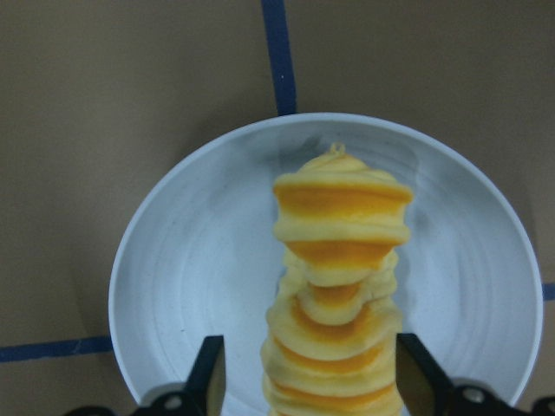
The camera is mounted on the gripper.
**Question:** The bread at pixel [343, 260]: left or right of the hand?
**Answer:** right

